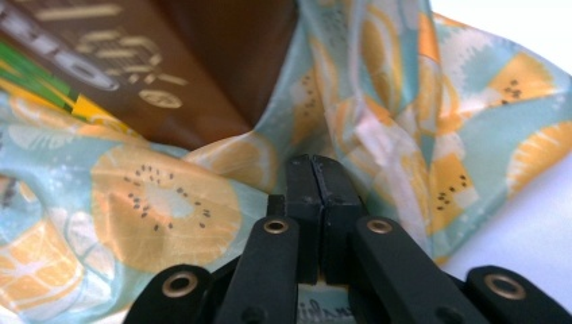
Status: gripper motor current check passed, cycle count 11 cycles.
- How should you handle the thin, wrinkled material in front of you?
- Pinch a fold and lift gently
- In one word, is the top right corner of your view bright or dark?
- Bright
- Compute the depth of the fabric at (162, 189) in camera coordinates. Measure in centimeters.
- 9.5 centimetres
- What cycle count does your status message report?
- The status message reports a count of 11 cycles.
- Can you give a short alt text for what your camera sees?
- Black gripper fingers reach toward crumpled, fruit-patterned material beside a brown box.
